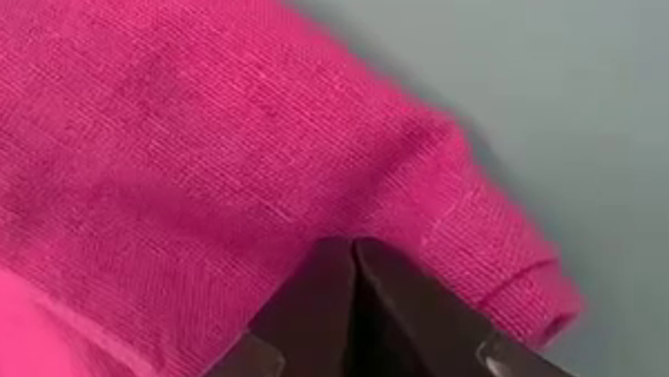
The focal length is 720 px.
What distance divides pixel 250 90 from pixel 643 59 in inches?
2.23

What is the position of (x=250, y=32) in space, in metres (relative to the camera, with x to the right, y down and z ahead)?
(-0.013, -0.025, 0.114)

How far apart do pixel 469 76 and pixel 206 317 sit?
0.055 m

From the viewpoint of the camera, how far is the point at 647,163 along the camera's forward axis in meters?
0.103

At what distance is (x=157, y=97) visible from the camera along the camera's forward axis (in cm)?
11.5

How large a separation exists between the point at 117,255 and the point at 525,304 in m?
0.063

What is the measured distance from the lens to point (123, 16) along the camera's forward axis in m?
0.117

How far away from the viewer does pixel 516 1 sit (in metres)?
0.106

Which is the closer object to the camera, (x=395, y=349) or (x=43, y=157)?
(x=395, y=349)

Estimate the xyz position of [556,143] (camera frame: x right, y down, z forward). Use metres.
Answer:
(0.032, -0.007, 0.107)

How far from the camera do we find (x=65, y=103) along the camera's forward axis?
0.116 meters

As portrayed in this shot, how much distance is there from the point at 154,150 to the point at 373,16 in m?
0.041

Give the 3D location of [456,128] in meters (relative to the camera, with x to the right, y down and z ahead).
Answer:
(0.018, -0.009, 0.109)

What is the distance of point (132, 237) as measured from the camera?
116 millimetres

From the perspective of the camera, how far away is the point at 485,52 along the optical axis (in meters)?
0.108

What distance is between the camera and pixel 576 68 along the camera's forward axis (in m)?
0.104

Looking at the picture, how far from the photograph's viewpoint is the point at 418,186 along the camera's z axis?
108 mm

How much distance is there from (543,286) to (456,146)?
0.076 ft

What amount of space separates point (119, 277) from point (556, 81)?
0.241 feet

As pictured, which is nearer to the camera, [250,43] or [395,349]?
[395,349]
